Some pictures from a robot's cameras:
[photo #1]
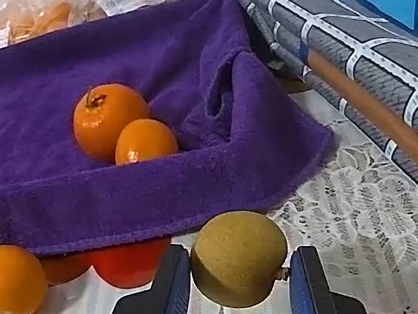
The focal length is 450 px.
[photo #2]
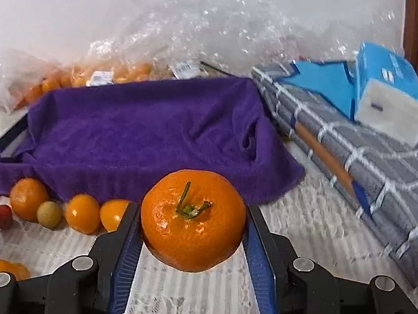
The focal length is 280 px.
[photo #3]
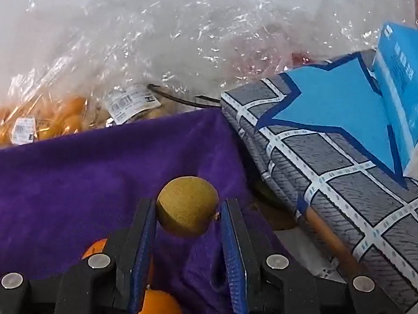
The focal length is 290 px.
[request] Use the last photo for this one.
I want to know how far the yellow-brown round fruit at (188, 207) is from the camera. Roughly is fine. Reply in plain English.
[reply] Looks like 11 centimeters.
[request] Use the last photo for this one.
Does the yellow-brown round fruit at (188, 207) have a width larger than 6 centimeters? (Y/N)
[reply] N
